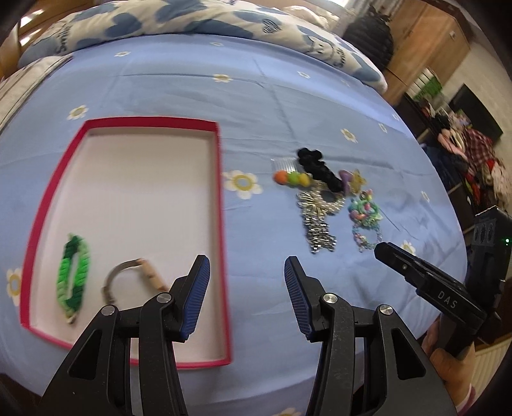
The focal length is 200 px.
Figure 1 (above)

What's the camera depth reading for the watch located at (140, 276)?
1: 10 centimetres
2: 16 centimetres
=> 2
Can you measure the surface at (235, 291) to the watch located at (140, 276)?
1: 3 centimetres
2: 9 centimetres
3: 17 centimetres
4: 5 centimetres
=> 2
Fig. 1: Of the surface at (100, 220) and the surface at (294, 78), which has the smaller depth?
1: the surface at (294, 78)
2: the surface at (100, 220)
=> 2
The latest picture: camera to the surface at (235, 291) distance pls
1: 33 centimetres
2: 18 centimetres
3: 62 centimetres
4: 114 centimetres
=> 2
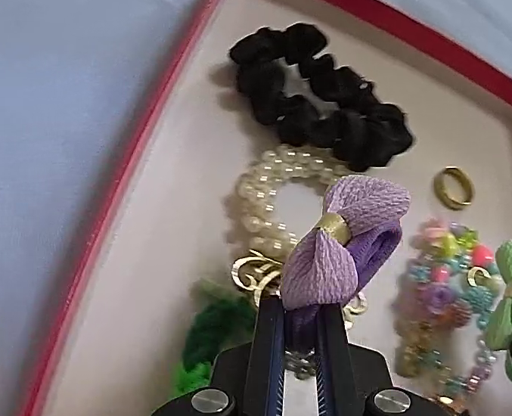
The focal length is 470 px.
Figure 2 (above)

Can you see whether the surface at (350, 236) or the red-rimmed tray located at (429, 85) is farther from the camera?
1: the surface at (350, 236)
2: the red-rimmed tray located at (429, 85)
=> 2
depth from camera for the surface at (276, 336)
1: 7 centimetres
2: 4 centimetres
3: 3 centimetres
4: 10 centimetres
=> 4
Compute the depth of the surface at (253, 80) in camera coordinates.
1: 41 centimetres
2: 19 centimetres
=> 2
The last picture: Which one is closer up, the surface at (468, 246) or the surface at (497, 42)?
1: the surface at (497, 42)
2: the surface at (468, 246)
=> 2
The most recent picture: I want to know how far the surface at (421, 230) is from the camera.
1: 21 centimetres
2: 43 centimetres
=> 1
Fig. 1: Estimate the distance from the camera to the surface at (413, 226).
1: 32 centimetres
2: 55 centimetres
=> 1
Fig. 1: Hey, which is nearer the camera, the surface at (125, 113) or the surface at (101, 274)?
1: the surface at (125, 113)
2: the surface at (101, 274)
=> 2
